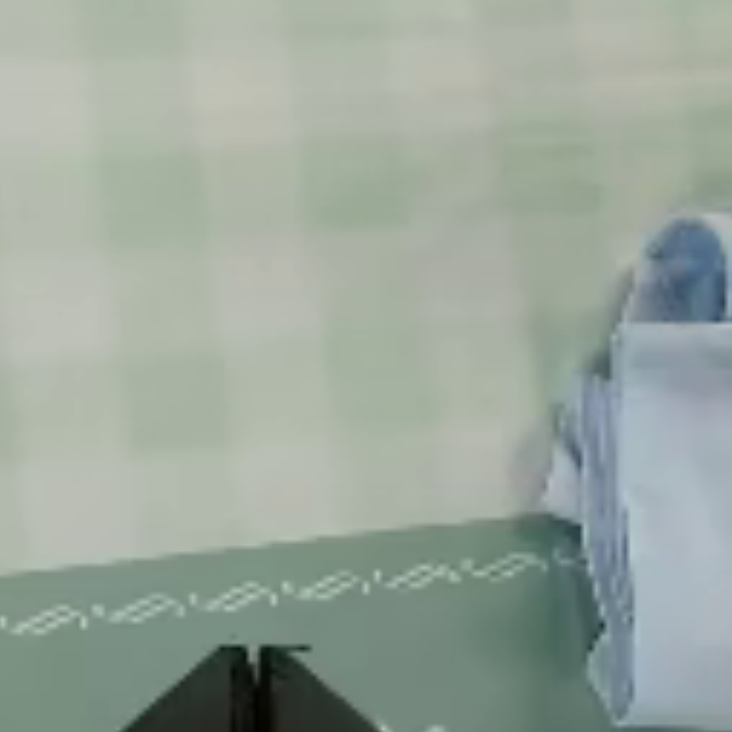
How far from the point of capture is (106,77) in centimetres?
53.6

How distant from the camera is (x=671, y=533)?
1.570 ft

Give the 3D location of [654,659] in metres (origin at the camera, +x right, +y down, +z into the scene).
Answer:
(0.098, 0.100, 0.470)

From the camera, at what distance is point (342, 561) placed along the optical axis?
20.15 inches

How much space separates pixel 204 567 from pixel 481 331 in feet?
0.46

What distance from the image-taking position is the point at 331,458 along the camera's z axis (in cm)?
52.0

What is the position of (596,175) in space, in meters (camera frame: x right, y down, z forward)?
(0.091, -0.075, 0.563)

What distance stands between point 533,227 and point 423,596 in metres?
0.15

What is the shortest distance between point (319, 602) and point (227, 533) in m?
0.04

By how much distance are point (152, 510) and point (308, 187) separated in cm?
13.9

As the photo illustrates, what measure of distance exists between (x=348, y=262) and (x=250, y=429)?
7.6cm

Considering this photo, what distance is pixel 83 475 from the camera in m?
0.50

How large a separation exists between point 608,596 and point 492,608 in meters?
0.05

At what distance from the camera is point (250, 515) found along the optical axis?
0.51m

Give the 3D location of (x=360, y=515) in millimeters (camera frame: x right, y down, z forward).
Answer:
(-2, 56, 517)

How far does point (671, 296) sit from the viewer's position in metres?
0.55

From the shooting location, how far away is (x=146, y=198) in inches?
20.82

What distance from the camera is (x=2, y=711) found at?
0.48 meters
